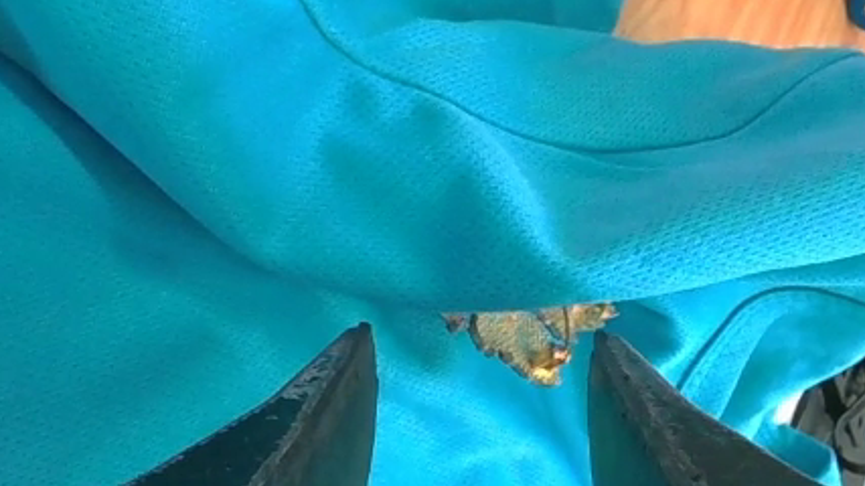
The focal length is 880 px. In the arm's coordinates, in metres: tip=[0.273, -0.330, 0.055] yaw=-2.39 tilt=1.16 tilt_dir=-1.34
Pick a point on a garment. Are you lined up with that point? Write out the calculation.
Garment: pixel (100, 108)
Where the gripper would land if lowered straight down: (315, 331)
Offset right in the image ≈ -0.055 m
Offset up in the image ≈ 0.035 m
Image right, in the arm's axes = (cos(yaw), sin(yaw)) = (cos(-2.39), sin(-2.39)) = (-0.731, -0.683)
Image up, in the arm's axes = (-sin(yaw), cos(yaw)) = (0.683, -0.731)
Move = offset right × image right + offset up × image up = -0.055 × (-0.731, -0.683) + 0.035 × (0.683, -0.731) = (0.064, 0.012) m
Goal = tip + move = (0.273, -0.330) + (0.064, 0.012) = (0.337, -0.318) m
Length of the move = √(0.064² + 0.012²) = 0.065 m
Lined up (within 0.02 m)? 0.065 ≥ 0.02, so no
